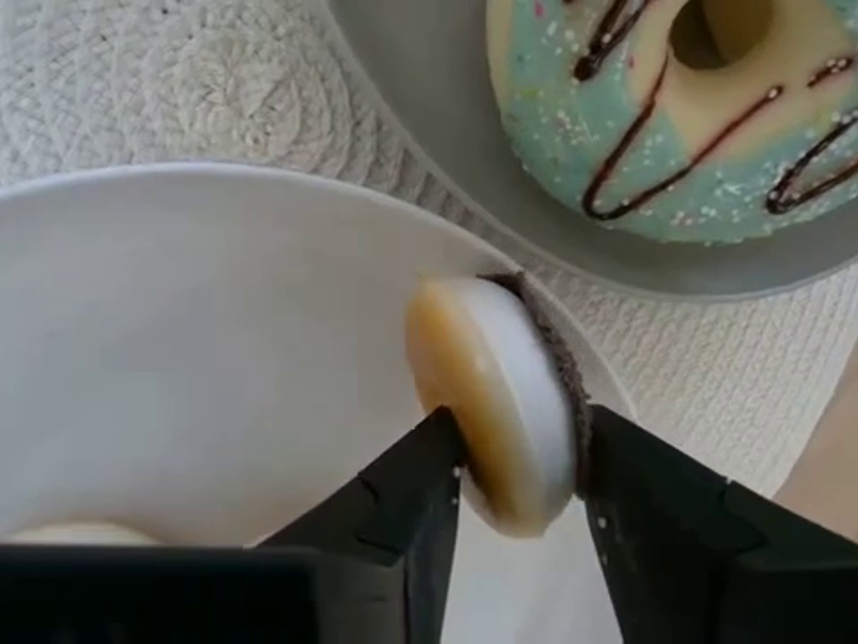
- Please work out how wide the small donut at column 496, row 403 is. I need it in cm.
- Roughly 1.8cm.
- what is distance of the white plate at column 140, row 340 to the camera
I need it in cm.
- 11.1cm or so.
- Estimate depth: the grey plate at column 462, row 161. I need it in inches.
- Around 4.6in.
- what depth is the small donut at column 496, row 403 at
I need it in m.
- That's 0.089m.
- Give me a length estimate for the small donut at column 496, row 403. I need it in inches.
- My estimate is 1.7in.
